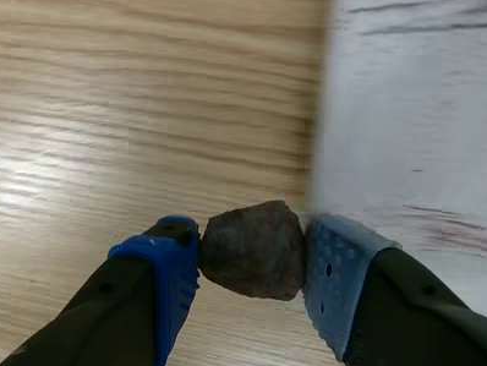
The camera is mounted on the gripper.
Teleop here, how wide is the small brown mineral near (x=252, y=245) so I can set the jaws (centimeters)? 3
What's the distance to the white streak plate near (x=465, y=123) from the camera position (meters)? 0.09
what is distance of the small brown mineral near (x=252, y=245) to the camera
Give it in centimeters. 13
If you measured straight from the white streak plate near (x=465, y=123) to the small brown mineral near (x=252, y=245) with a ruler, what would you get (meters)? 0.06
